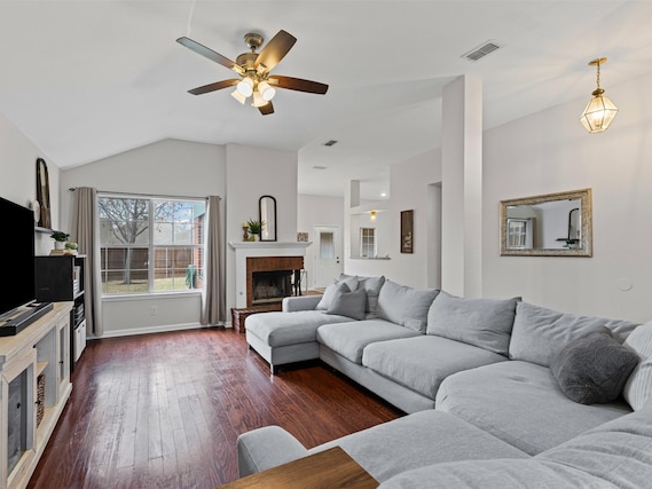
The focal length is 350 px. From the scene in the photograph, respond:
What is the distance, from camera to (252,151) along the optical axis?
18.7ft

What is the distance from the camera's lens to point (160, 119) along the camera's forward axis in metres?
4.15

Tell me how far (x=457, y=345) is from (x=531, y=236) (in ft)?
8.43

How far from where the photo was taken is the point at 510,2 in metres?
2.37

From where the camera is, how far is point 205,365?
3683 mm

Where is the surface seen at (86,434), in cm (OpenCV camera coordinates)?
(-164, 130, 233)

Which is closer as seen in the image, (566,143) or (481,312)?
(481,312)

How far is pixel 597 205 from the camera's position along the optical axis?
155 inches

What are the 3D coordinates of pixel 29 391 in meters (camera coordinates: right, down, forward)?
(-1.68, 0.83, 1.92)

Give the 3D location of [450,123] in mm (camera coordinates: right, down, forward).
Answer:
(1275, -1243, 3621)

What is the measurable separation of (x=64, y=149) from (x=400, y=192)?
5.32 m

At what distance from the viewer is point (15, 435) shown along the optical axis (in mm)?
1822

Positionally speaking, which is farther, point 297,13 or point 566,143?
point 566,143

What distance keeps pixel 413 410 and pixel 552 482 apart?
2046mm

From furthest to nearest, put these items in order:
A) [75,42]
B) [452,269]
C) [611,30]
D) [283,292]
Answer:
[283,292]
[452,269]
[611,30]
[75,42]

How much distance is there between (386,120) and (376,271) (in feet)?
11.6

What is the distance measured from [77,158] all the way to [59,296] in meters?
2.05

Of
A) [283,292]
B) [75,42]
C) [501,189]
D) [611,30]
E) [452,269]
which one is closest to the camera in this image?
[75,42]

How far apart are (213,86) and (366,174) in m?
5.33

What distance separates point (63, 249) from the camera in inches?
150

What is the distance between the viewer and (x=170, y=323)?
5.26m

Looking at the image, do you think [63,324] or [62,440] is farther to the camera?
[63,324]

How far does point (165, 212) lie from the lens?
5.40 m
